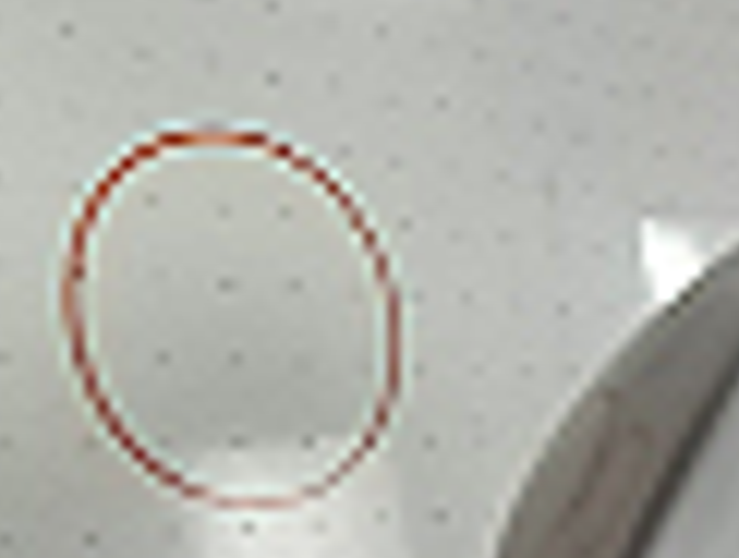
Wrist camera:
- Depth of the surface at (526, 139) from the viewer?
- 44.6 cm
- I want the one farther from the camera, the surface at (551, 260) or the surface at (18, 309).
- the surface at (551, 260)
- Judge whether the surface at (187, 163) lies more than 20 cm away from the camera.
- yes
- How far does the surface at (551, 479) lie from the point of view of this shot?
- 13.1 cm
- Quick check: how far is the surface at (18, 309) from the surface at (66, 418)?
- 3.4 cm
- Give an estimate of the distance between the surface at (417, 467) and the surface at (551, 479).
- 24.6 cm
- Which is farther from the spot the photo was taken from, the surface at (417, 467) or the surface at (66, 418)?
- the surface at (417, 467)
